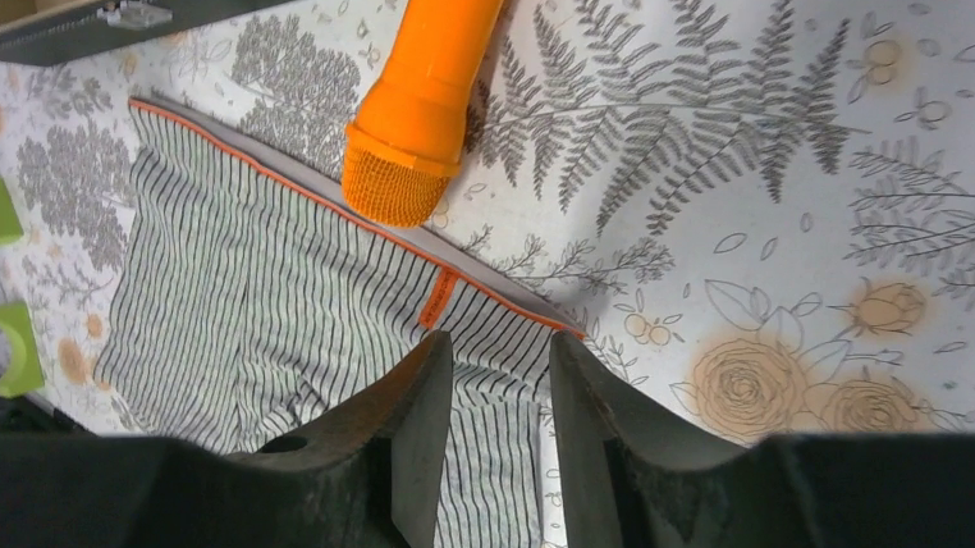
Work out how far left or right the light grey pinstriped cloth underwear is from the claw. No need to be exact. Answer in a sentence.
=> To be in line with the light grey pinstriped cloth underwear, the fingertips should slide 5 inches left.
Along the gripper's pointing direction, how far is the fingertip plane from the light grey pinstriped cloth underwear? No need to be exact. Answer in a sentence.
=> Along the tool axis, the light grey pinstriped cloth underwear sits beyond the tool tip by 4 inches.
